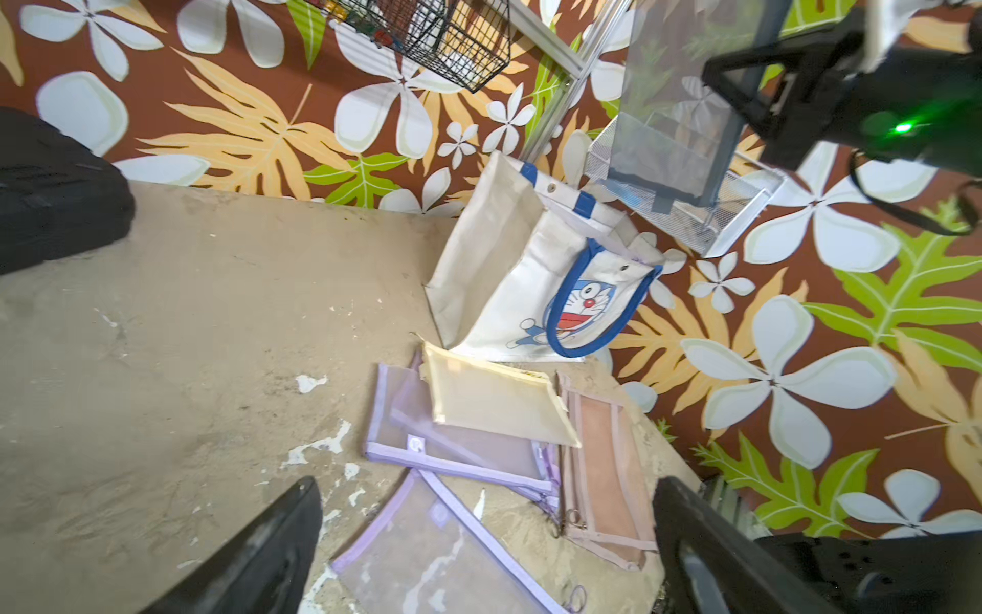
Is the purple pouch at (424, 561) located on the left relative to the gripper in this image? Yes.
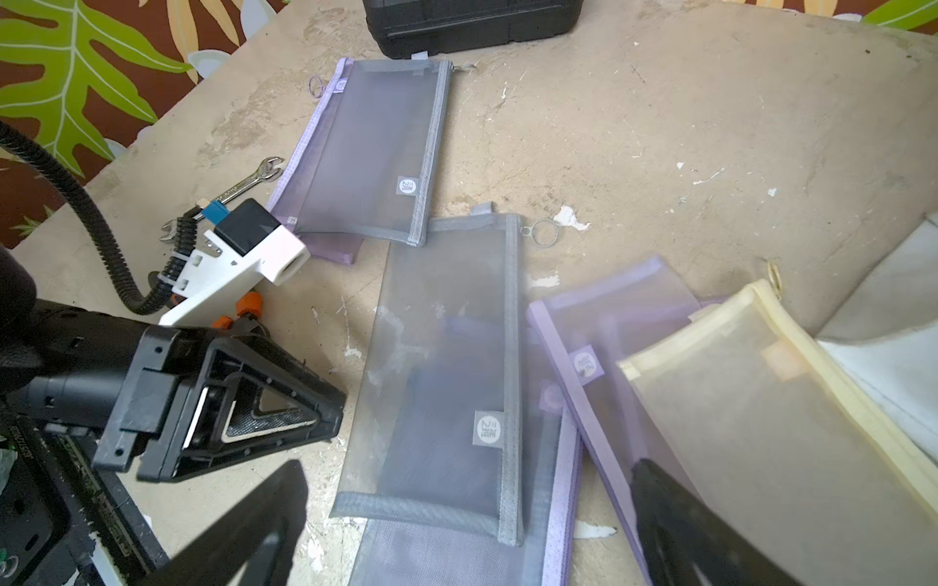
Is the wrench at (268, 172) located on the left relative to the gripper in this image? Yes.
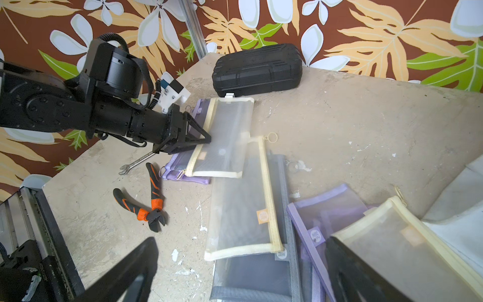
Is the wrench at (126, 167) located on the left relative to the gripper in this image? Yes.
